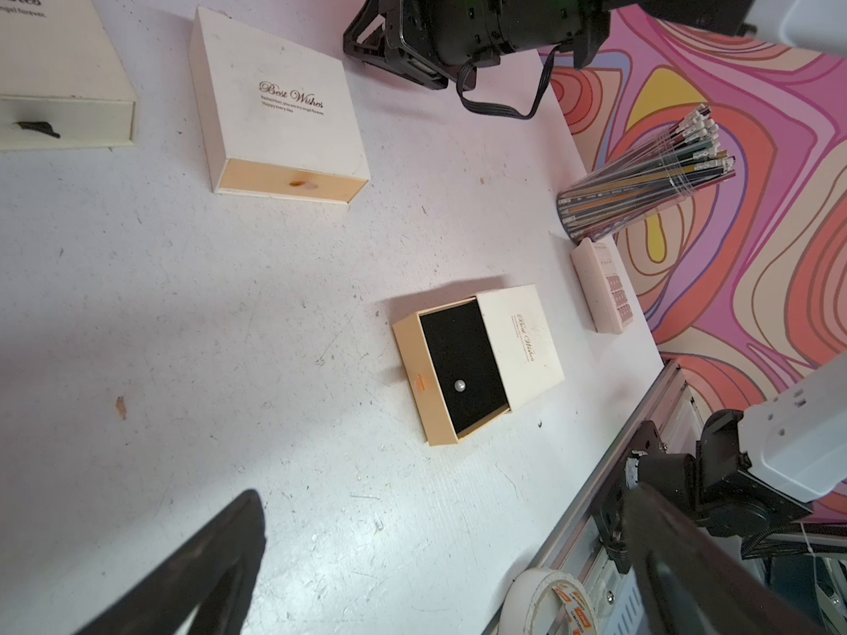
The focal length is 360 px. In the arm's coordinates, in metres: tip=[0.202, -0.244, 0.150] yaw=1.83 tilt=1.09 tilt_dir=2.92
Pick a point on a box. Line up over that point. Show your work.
Box: at (478, 344)
Going straight down, the gripper lands at: (266, 498)
Error right in the picture ≈ 0.128 m
Error up in the picture ≈ 0.099 m
Picture right, in the arm's axes = (cos(yaw), sin(yaw)) = (cos(1.83), sin(1.83)) = (-0.256, 0.967)
Picture up, in the arm's axes = (-sin(yaw), cos(yaw)) = (-0.967, -0.256)
Move = error right · picture right + error up · picture up = 0.128 · (-0.256, 0.967) + 0.099 · (-0.967, -0.256) = (-0.129, 0.098) m
New position = tip + move = (0.202, -0.244) + (-0.129, 0.098) = (0.073, -0.146) m
Length of the move = √((-0.129)² + 0.098²) = 0.162 m
Already lined up (within 0.02 m)? 0.162 ≥ 0.02, so no
